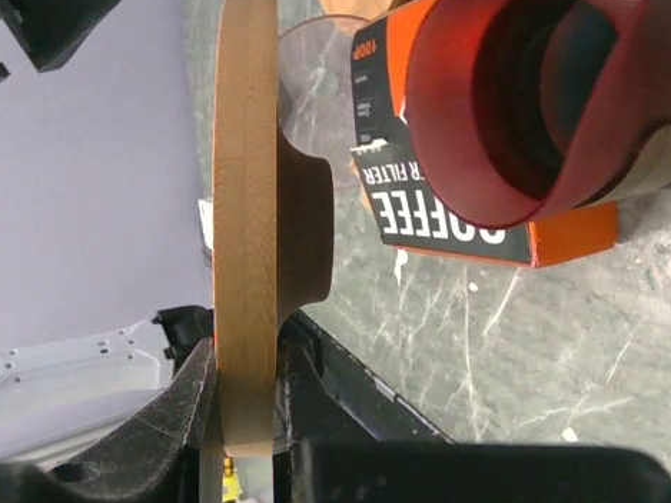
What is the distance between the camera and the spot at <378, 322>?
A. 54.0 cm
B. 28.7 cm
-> A.
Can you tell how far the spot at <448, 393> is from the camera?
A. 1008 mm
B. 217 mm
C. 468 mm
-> C.
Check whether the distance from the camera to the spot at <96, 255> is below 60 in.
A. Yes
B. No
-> A.
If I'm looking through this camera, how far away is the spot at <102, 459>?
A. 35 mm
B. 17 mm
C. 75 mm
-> C.
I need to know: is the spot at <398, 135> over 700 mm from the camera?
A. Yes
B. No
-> B.
